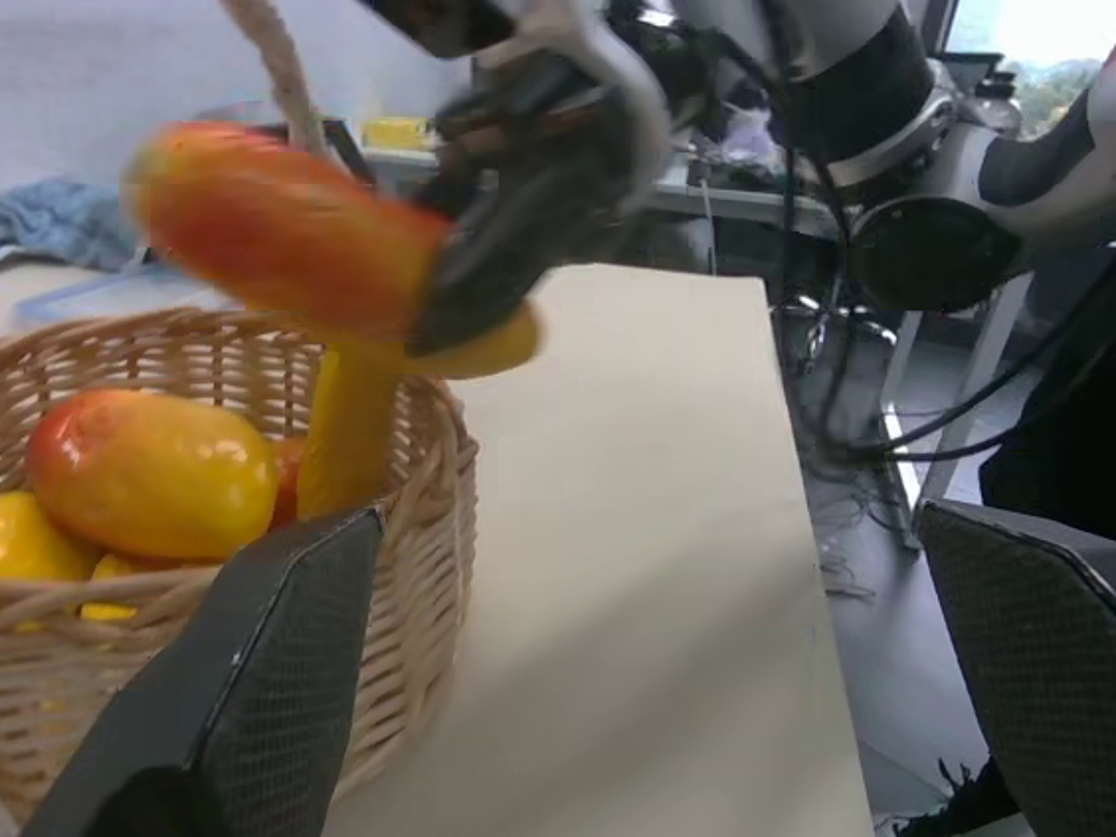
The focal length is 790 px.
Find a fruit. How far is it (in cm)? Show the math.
Pixel: (147, 473)
Edges: (26, 456), (276, 494)
Apparent span = sqrt((276 - 26)^2 + (494 - 456)^2) = 253 px
Real span: about 8.5 cm
Depth = focal length * real span / apparent span = 790 * 8.5 / 253 = 26.5 cm
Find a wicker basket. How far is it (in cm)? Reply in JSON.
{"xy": [32, 667], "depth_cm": 17.9}
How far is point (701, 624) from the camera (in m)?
0.344
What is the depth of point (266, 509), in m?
0.271
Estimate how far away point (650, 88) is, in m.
0.211
